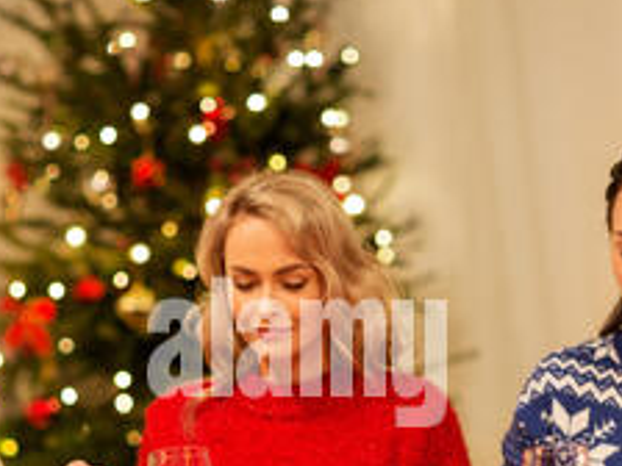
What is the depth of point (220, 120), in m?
4.11
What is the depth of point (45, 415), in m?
4.24
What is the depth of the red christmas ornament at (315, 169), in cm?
414.5
